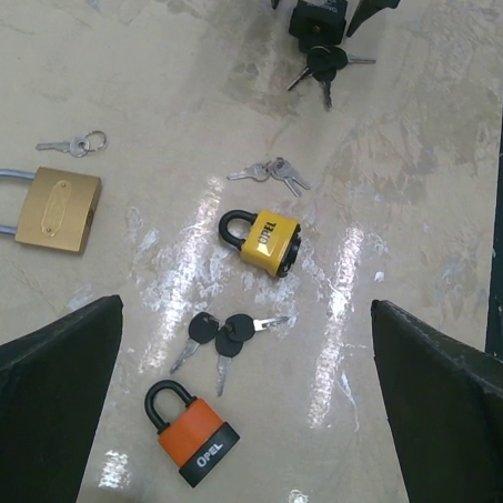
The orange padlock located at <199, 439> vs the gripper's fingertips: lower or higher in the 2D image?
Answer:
lower
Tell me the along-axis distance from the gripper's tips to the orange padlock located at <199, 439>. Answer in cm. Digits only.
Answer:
1.7
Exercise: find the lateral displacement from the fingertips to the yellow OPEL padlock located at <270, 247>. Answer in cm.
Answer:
1.0 right
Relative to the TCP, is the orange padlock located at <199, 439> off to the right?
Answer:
no
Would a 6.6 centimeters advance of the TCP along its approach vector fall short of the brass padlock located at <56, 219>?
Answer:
yes
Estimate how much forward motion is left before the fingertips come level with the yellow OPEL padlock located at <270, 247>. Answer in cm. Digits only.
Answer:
14.8
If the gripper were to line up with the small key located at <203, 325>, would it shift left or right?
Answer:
left
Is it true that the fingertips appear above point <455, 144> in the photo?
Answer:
no
